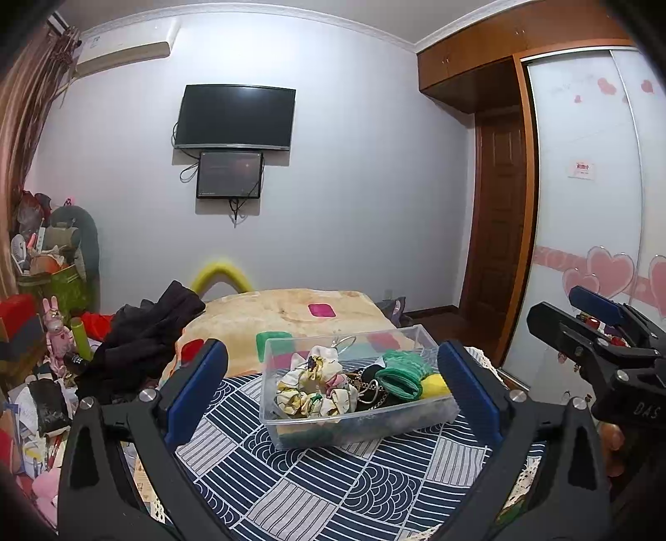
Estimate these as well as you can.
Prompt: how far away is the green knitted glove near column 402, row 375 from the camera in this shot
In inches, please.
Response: 10.7 in, roughly.

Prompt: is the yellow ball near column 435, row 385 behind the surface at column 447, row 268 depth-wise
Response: no

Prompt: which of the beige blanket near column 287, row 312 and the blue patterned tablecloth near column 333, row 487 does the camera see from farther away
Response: I'd go with the beige blanket.

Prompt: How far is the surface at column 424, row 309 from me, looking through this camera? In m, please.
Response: About 2.261 m from the camera.

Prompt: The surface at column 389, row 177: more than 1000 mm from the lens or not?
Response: yes

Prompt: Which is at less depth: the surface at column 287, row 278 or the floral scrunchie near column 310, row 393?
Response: The floral scrunchie near column 310, row 393 is in front.

